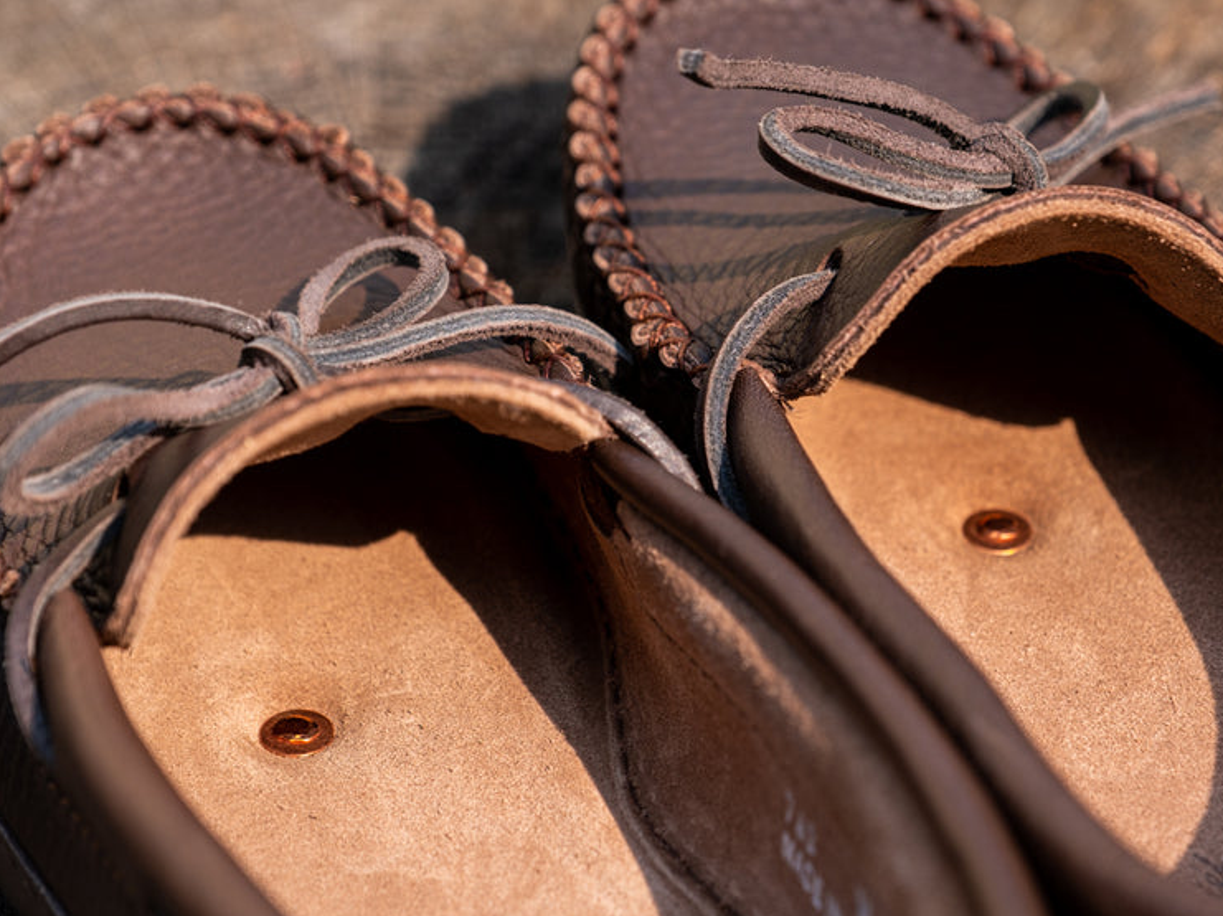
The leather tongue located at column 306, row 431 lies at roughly 32.0 centimeters from the camera.
